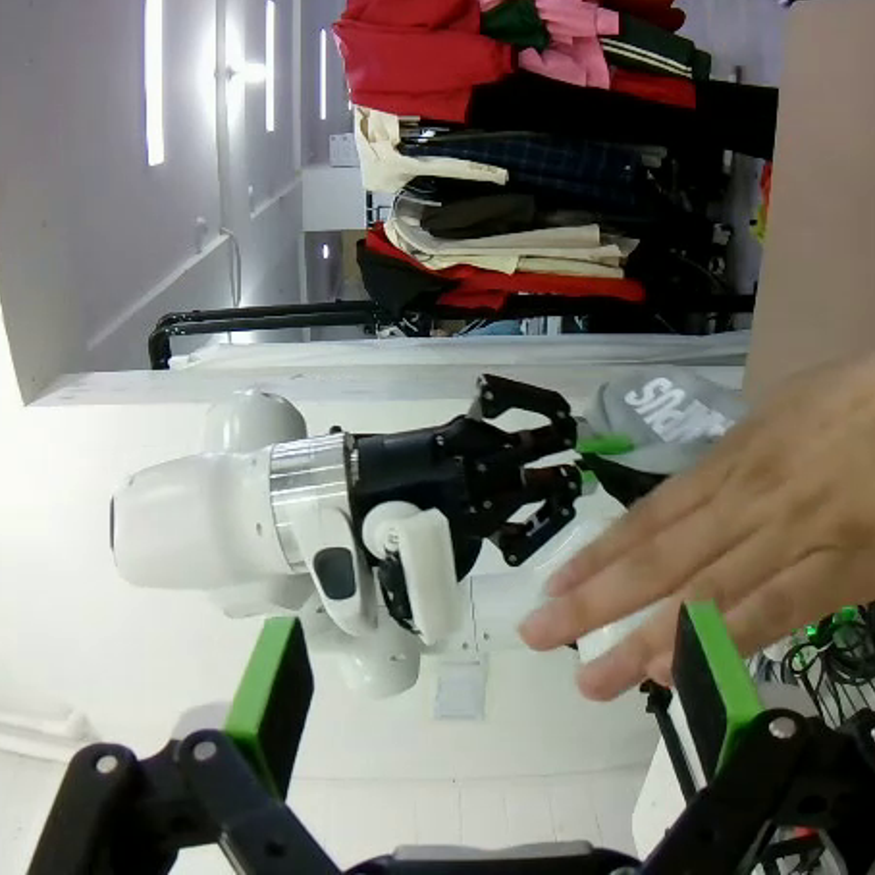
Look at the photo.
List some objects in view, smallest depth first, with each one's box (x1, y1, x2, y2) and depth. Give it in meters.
1. dark plaid shirt: [401, 135, 655, 214], 1.689 m
2. cream garment: [353, 106, 509, 193], 1.772 m
3. cream garment: [385, 199, 638, 278], 1.860 m
4. red jacket: [364, 224, 646, 310], 1.939 m
5. black clothes rack: [146, 295, 756, 370], 2.332 m

